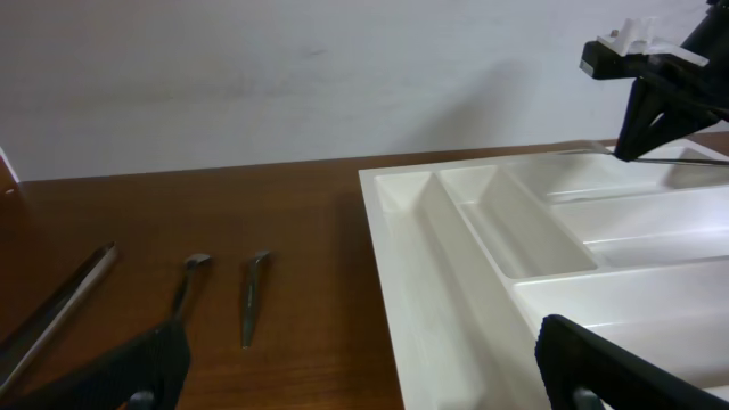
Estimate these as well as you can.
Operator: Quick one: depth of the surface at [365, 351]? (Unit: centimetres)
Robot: It's 28.8cm away.
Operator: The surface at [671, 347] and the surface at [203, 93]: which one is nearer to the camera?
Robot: The surface at [671, 347], I think.
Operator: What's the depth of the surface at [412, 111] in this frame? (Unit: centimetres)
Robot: Looks like 58.8cm.
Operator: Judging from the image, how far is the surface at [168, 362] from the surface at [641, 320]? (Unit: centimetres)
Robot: roughly 33.7cm
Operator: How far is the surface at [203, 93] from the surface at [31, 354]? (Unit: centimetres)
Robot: 38.9cm
